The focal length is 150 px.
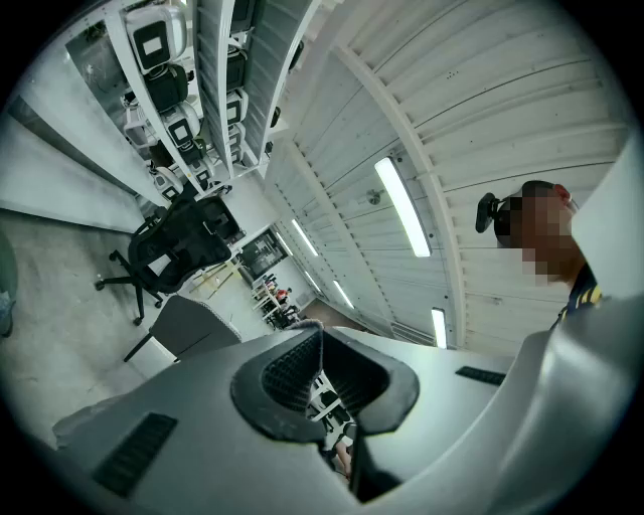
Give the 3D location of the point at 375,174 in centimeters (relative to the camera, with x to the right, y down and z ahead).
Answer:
(75.3, -112.7, 190.8)

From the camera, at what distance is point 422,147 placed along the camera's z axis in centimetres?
117.8

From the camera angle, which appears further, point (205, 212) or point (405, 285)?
point (405, 285)

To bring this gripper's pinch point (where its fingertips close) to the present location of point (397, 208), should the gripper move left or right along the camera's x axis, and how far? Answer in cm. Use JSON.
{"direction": "right", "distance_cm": 83.9}

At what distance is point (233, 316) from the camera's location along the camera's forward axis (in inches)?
109.37

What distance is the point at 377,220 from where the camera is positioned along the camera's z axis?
2.421m

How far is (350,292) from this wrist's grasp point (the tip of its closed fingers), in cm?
531.7

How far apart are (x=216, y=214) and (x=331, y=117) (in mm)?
2143

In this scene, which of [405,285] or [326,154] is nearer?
[326,154]

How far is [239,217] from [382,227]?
4.526m

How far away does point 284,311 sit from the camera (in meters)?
5.177

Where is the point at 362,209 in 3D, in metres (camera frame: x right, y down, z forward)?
(0.708, -0.788, 2.520)

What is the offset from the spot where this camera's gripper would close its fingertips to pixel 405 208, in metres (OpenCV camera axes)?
(0.887, -0.554, 1.368)

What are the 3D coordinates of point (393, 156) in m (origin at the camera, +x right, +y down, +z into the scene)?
(0.871, -1.196, 1.544)

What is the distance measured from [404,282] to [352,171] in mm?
2249

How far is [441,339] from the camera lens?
2.162 m

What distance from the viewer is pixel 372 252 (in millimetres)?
3028

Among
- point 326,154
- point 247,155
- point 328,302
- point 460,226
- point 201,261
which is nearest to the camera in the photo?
point 201,261

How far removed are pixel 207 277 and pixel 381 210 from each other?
2.973 metres

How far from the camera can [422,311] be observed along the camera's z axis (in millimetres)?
2778

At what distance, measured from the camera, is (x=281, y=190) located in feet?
14.919

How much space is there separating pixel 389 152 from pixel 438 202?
2.754 ft

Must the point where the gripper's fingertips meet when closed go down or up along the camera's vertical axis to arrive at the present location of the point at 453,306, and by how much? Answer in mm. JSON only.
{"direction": "down", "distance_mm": 816}

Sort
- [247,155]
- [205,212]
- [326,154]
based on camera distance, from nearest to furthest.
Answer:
[205,212] < [326,154] < [247,155]

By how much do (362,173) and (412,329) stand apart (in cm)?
385.3

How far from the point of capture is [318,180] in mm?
2888

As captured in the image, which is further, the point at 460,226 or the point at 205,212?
the point at 460,226
